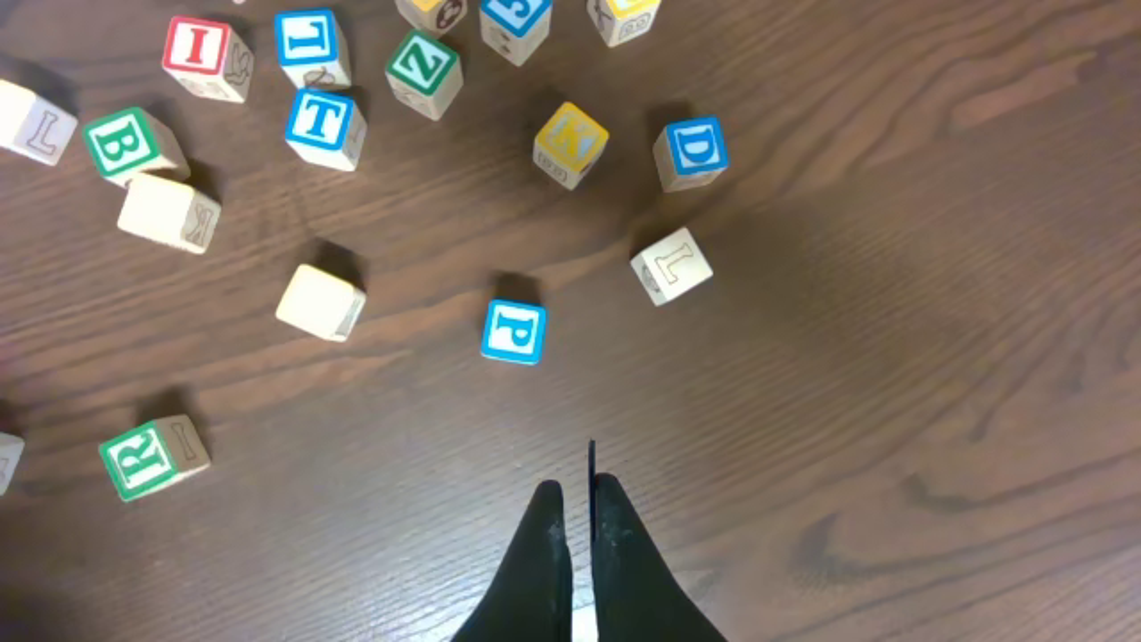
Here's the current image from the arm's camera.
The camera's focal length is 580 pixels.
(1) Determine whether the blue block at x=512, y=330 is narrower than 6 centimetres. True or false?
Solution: true
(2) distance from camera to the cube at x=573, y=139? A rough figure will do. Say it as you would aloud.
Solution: thirty-two centimetres
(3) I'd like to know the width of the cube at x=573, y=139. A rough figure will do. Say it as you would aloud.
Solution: three centimetres
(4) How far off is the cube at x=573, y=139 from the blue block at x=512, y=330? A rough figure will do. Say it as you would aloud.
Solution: eleven centimetres
